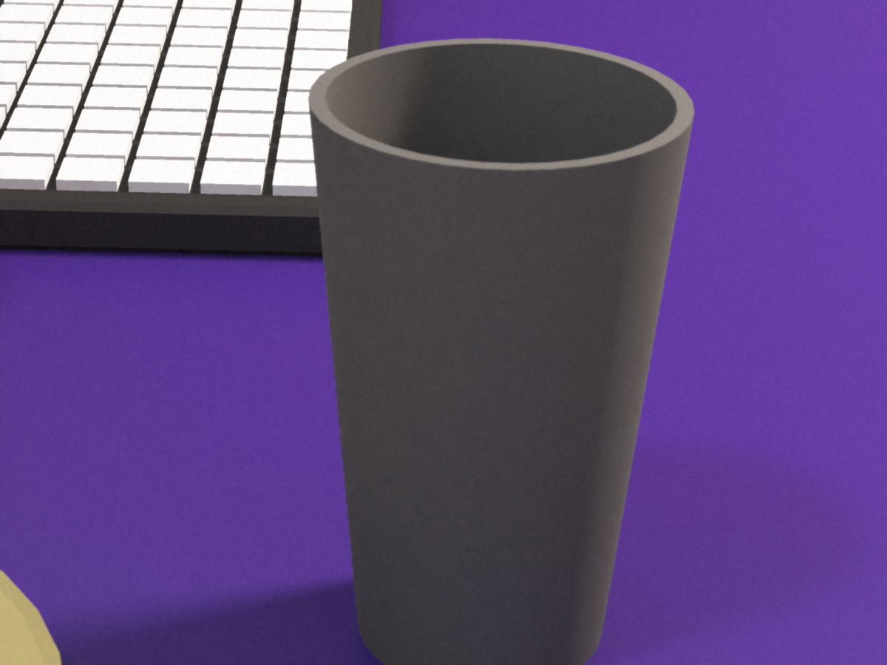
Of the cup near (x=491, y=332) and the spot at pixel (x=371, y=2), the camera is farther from the spot at pixel (x=371, y=2).
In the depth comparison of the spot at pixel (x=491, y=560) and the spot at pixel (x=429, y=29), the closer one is the spot at pixel (x=491, y=560).
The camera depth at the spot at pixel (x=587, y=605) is 0.454m.
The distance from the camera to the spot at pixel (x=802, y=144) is 0.723m.
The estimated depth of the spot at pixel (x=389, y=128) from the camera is 0.454m.
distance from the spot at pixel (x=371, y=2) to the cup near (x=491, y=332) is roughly 0.396m
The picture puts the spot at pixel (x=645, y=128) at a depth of 0.444m.
